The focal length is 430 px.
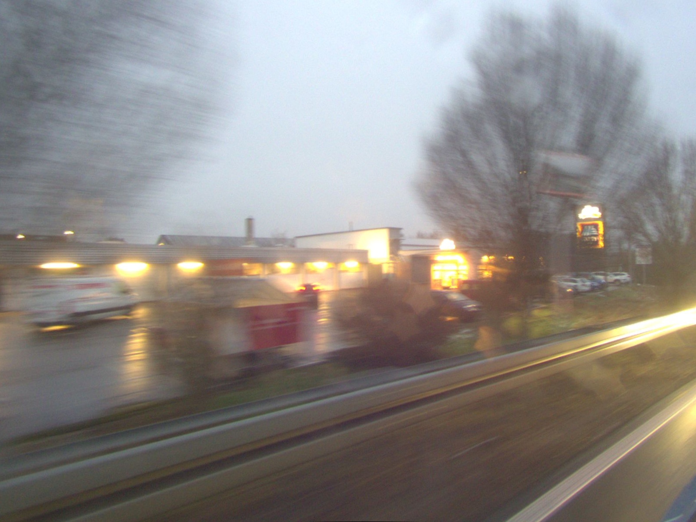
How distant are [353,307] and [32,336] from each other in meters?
14.2

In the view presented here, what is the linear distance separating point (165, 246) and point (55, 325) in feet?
60.6

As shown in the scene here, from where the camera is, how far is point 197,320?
821 cm

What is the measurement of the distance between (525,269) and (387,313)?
4038 millimetres

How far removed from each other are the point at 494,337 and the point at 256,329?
12.4 metres

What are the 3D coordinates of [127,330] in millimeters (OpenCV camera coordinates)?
(-3874, 1180, 7792)

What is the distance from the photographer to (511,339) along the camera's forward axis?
18267 mm

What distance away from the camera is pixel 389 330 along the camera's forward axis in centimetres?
1268

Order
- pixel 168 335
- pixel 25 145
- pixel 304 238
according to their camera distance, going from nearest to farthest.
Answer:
pixel 25 145
pixel 168 335
pixel 304 238

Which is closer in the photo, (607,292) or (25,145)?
(25,145)

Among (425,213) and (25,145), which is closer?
(25,145)

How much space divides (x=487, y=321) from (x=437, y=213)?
406 inches

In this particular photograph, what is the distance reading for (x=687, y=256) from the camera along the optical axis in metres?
18.0

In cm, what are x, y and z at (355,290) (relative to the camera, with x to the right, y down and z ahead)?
(24, 91, 1388)

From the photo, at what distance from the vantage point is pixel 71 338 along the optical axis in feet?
59.0

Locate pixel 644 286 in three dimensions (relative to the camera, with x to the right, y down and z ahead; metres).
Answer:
(35.13, 2.86, 49.59)

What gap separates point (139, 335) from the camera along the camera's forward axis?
8374 mm

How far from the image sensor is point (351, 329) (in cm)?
1315

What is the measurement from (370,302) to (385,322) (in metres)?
1.21

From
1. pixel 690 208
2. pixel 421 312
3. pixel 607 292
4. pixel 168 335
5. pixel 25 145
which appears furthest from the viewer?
pixel 607 292

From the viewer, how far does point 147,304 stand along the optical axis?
312 inches

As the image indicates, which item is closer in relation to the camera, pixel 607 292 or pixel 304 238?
pixel 607 292

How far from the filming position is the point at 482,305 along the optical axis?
66.6ft
